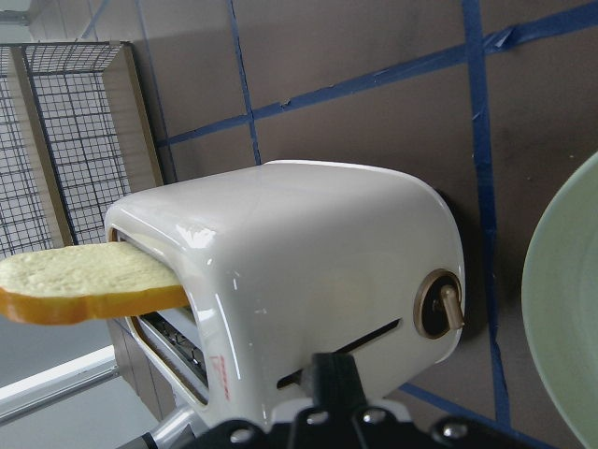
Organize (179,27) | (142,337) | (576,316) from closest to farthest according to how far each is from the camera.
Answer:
(576,316), (142,337), (179,27)

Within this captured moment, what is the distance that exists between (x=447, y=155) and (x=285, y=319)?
0.146m

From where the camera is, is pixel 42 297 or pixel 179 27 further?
pixel 179 27

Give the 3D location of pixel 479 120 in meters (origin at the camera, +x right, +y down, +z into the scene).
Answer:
(0.097, -0.056, 0.238)

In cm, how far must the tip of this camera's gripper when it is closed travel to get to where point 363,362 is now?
5.4

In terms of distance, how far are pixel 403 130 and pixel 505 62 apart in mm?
76

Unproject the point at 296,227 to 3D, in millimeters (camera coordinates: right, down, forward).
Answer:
(-4, 3, 204)

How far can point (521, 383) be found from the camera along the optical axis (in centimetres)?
25.9

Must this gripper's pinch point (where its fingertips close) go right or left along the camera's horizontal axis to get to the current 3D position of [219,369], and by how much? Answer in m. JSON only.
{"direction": "left", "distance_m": 0.050}

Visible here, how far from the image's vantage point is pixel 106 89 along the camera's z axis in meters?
0.730

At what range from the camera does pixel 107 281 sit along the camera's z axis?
0.724ft

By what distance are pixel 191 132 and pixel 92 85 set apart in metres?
0.308

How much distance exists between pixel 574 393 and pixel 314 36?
282mm

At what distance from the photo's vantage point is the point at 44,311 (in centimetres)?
19.8

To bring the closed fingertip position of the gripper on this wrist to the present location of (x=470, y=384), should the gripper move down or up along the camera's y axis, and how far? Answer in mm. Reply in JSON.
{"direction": "down", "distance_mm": 50}

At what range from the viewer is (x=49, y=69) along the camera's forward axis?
2.197ft

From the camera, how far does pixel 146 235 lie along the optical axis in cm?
24.3

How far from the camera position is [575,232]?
7.68 inches

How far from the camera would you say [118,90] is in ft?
2.234

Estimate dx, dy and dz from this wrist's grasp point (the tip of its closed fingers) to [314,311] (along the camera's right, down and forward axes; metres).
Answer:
(-0.006, -0.021, 0.030)

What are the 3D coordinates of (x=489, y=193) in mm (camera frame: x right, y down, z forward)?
(104, -16, 244)

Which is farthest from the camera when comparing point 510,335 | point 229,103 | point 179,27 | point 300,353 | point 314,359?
point 179,27

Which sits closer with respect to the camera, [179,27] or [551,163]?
[551,163]

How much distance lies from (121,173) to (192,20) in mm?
382

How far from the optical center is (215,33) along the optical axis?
1.459 feet
